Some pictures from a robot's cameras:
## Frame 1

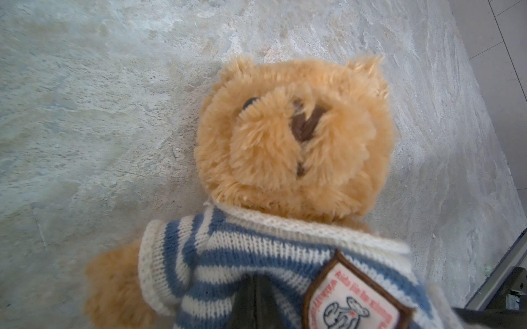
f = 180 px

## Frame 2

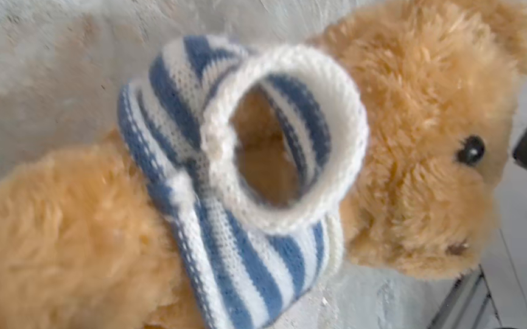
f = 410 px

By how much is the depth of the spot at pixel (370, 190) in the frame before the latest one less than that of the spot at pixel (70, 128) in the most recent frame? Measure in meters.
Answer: 0.107 meters.
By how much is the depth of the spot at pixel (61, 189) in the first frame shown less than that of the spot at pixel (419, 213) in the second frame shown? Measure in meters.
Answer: 0.056 meters.
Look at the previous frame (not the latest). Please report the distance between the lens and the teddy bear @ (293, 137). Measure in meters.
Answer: 0.080 meters.
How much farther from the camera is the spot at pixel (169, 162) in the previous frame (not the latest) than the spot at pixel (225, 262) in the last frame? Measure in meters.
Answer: 0.023 meters.
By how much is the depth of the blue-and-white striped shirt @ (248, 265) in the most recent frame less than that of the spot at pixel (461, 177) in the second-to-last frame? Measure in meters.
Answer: 0.206 meters.
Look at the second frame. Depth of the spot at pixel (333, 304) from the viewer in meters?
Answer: 0.363 meters.
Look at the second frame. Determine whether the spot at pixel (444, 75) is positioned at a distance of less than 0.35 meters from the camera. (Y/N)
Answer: Y.
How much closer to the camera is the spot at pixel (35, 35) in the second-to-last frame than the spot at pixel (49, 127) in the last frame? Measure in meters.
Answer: 0.069 meters.
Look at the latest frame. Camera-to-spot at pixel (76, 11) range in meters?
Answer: 0.219 meters.
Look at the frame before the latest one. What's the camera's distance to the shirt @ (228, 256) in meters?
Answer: 0.082 meters.
